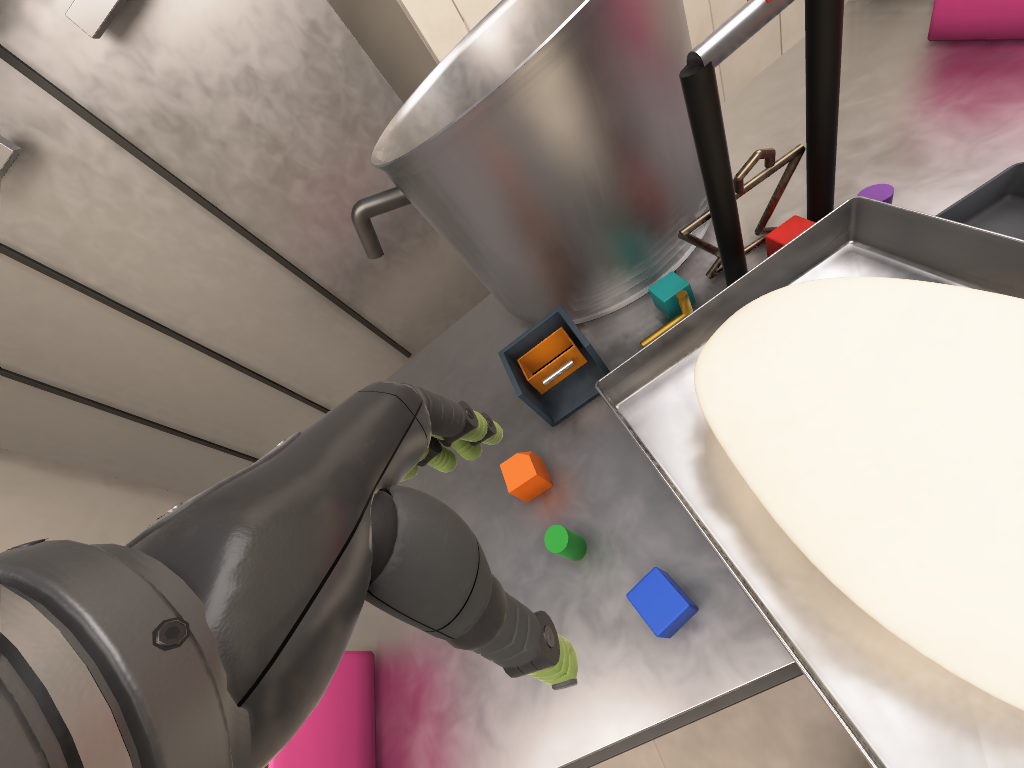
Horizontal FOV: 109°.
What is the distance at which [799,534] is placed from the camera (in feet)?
1.06

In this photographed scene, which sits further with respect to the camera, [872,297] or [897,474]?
[872,297]

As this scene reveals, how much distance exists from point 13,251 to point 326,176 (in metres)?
0.97

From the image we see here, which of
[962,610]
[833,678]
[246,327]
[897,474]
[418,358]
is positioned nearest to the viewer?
[962,610]

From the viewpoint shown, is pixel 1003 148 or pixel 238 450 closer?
pixel 1003 148

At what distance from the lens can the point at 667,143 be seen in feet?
1.78

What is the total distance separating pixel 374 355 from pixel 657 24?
5.195 feet

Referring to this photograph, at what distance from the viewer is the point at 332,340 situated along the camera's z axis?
1.65 m

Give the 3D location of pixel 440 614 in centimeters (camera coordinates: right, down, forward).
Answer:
(-1.9, 6.1, 9.6)

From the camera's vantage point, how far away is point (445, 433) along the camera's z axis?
0.17 meters

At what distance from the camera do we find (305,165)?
1.22 meters

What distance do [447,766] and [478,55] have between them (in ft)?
4.17

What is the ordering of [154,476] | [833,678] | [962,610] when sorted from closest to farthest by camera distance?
1. [962,610]
2. [833,678]
3. [154,476]

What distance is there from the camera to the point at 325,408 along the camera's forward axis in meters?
1.88

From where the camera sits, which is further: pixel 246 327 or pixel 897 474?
pixel 246 327

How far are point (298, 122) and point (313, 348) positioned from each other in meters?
0.86

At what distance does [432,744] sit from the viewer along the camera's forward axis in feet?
1.66

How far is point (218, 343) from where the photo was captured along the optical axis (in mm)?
1514

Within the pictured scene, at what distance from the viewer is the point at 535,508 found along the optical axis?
1.974ft

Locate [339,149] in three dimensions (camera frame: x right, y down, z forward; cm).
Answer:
(-57.2, -77.8, 121.7)

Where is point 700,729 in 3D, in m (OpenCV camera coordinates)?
(0.498, 0.912, 0.969)

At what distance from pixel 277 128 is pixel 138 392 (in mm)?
1256

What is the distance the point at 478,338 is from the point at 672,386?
512 millimetres
